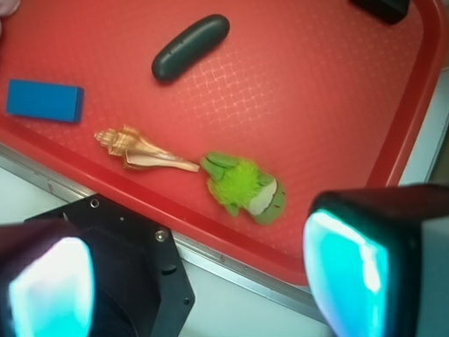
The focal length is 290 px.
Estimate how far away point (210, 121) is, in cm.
24.1
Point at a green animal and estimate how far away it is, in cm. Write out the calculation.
Position in the image: (245, 185)
Endpoints: (201, 159), (279, 215)
Size in pixels = √((279 - 201)² + (215 - 159)²) = 96 px
True size ≈ 7.0 cm
Depth = focal length · true size / size in pixels = 290 · 7.0 / 96 = 21.1 cm
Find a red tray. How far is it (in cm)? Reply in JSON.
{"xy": [419, 97], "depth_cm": 23.3}
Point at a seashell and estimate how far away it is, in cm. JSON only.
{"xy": [142, 149], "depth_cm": 21.4}
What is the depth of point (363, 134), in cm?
24.5
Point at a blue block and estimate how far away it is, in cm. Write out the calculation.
Position in the image: (44, 100)
Endpoints: (8, 96), (83, 106)
Size in pixels = √((83 - 8)² + (106 - 96)²) = 76 px
True size ≈ 6.1 cm
Depth = focal length · true size / size in pixels = 290 · 6.1 / 76 = 23.3 cm
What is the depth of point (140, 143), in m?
0.21
